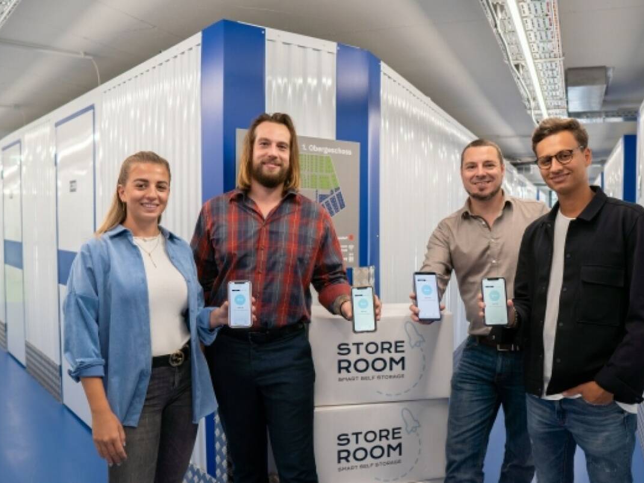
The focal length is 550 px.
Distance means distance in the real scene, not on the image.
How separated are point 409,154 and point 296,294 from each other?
8.82ft

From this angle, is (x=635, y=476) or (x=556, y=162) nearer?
(x=556, y=162)

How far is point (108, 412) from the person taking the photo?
75.6 inches

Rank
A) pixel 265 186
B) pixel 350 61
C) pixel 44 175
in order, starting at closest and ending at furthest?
pixel 265 186
pixel 350 61
pixel 44 175

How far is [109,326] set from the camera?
198cm

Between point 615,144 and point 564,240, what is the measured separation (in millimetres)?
10713

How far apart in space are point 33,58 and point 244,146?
4.96 meters

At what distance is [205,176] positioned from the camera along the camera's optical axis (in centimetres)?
317

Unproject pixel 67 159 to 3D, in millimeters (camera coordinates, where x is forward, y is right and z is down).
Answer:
(4986, -2208, -710)

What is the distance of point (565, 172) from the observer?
191 centimetres

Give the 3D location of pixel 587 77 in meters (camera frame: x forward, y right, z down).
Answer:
(6.08, 3.01, -1.86)

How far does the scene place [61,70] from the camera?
259 inches

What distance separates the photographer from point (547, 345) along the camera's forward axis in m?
1.97

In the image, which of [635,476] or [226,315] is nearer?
[226,315]

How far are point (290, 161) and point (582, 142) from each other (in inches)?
45.6

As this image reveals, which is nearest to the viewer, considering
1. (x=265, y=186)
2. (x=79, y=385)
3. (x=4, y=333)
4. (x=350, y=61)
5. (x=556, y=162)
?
(x=556, y=162)

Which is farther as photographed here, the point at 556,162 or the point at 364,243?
the point at 364,243

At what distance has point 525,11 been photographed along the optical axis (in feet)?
12.4

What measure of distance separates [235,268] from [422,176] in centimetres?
308

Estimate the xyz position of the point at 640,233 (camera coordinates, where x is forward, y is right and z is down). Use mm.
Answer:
(1722, 1029, -24)

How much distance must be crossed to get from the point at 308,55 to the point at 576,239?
2131 mm

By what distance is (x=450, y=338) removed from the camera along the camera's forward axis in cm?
244

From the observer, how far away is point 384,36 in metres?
5.08
